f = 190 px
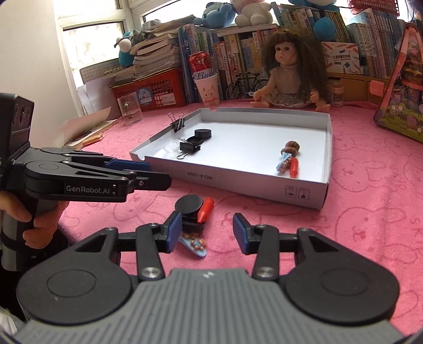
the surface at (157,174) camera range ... 19.2 centimeters
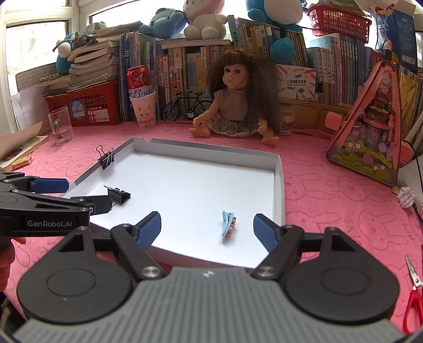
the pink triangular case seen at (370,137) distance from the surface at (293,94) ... 25.5 centimeters
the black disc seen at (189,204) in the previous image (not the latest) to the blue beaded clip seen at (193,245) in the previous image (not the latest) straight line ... 4.9 centimeters
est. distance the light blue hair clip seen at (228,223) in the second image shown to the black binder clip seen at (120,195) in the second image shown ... 15.6 centimeters
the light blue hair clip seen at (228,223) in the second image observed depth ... 22.4 centimeters
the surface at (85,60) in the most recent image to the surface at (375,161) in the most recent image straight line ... 85.0 centimeters
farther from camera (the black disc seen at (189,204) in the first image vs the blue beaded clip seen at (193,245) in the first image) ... The black disc
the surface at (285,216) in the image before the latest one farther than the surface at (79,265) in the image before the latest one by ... 13.8 centimeters
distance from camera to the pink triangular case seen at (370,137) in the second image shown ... 30.1 centimeters
